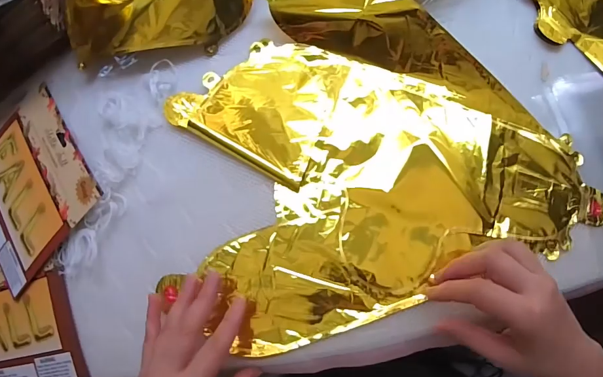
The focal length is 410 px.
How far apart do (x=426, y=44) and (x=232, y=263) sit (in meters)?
0.275

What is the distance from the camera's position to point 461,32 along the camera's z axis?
394mm

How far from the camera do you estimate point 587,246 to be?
32.6cm

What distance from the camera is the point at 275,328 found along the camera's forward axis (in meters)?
0.335

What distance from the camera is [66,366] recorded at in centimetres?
32.5

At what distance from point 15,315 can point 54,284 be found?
0.073 meters

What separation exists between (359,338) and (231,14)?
344 millimetres

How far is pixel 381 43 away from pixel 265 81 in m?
0.119

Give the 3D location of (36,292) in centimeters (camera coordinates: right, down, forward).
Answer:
(-28.1, 9.9, 34.5)

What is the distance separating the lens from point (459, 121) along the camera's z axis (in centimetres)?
36.4

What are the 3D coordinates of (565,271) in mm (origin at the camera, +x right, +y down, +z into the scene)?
(252, 77, 322)

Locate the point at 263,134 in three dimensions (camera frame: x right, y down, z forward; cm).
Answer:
(-3.5, -5.0, 37.3)

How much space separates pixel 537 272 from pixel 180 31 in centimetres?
39.4

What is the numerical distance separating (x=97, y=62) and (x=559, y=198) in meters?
0.520

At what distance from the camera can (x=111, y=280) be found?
1.151ft

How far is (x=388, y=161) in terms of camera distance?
1.176ft

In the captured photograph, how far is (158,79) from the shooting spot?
1.278 ft

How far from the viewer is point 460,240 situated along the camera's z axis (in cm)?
34.0
